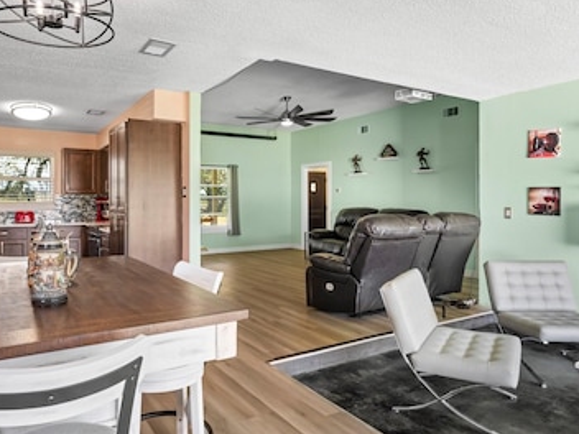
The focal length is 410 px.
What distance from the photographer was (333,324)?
13.5 feet

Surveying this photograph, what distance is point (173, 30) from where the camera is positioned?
2.83m

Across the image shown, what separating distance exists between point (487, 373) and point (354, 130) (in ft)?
21.2

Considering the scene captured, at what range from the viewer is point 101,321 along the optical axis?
1306 millimetres

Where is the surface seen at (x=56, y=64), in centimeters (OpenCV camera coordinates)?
(-213, -139, 350)

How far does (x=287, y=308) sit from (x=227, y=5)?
320 centimetres

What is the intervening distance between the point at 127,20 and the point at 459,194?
18.3ft

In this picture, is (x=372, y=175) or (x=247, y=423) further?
(x=372, y=175)

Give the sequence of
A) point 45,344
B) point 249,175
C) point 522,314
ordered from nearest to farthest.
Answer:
1. point 45,344
2. point 522,314
3. point 249,175

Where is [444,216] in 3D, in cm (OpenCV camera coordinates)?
(166, -3, 468)

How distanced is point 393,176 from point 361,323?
4.13m

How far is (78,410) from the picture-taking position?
3.05 ft

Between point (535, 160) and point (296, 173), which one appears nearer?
point (535, 160)

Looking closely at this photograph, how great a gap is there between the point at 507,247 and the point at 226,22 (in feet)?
12.9

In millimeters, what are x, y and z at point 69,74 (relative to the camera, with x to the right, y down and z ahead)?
(-2173, -1407, 3801)

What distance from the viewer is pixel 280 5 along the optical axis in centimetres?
248

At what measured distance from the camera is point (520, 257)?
478cm

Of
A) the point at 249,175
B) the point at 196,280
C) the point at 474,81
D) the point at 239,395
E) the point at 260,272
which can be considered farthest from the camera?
the point at 249,175

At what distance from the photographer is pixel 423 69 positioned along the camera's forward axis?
12.8 ft

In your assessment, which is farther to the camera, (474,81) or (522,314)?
(474,81)

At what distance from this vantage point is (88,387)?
919mm

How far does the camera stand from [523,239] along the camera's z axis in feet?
15.5

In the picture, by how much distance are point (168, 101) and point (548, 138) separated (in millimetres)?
4081
